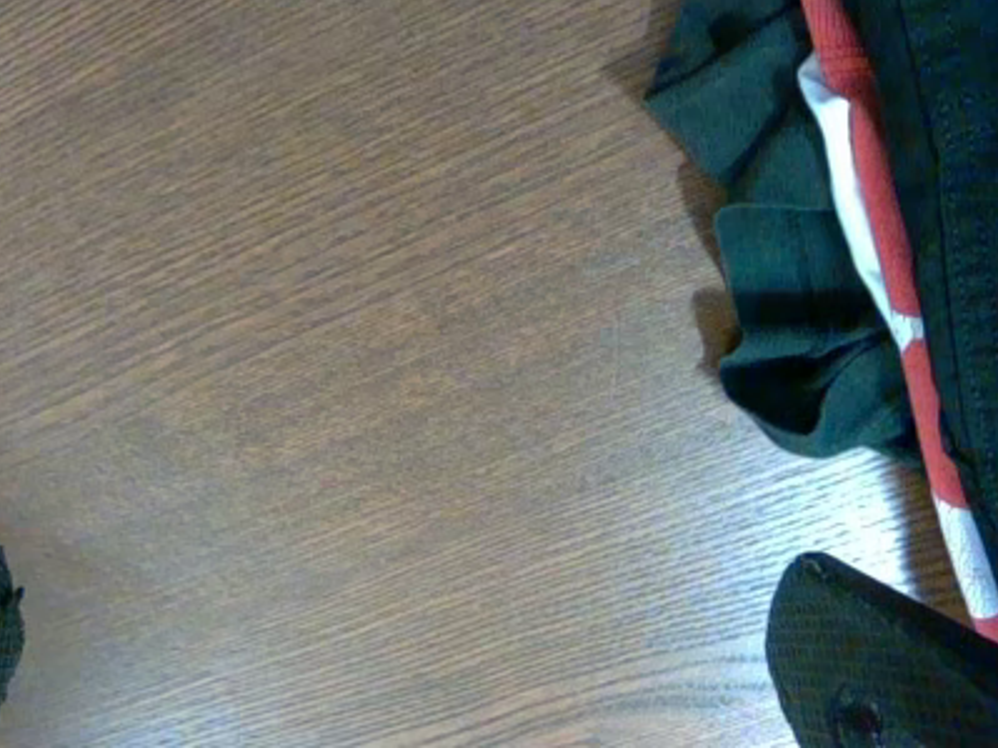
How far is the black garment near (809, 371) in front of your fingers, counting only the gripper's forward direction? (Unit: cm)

~13.9 cm

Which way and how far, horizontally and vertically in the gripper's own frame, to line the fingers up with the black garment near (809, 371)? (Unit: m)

Right: 0.123 m; down: 0.049 m

